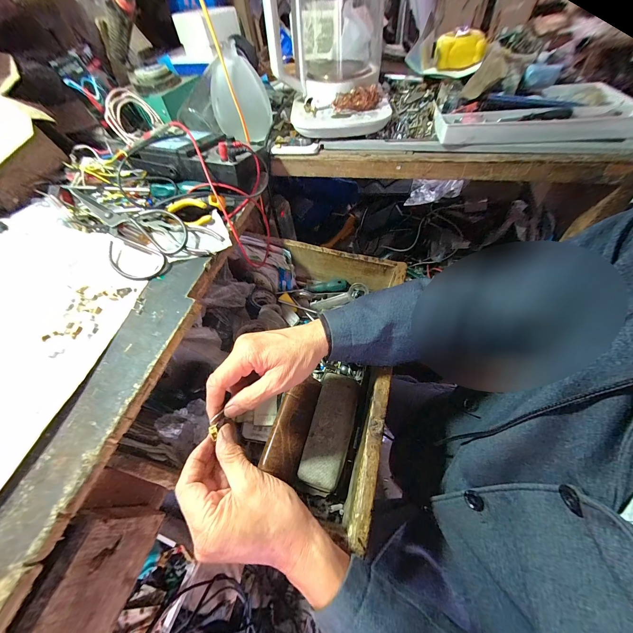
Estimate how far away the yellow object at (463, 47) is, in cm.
46.2
